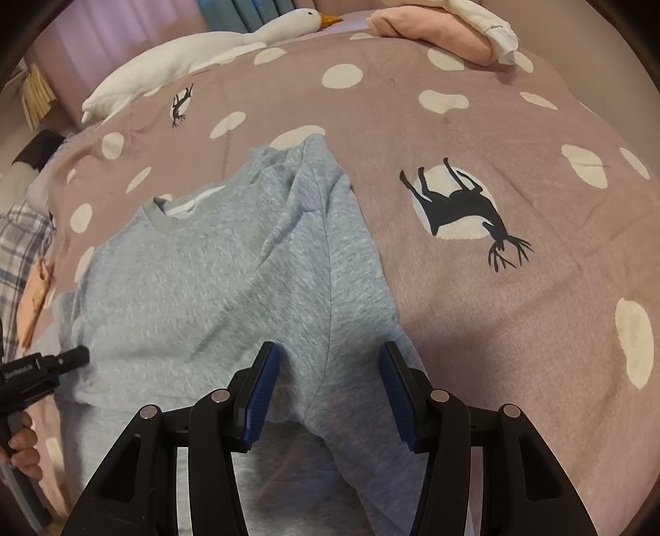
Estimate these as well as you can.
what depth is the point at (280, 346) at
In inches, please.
4.6 inches
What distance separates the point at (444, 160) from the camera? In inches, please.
6.9 inches
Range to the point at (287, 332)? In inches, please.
4.6 inches
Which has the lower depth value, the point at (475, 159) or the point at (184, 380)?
the point at (184, 380)
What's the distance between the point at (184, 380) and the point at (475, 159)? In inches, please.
10.7 inches
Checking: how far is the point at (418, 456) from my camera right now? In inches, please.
3.3 inches
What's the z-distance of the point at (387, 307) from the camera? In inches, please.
4.8 inches
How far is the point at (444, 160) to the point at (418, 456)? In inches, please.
8.0 inches
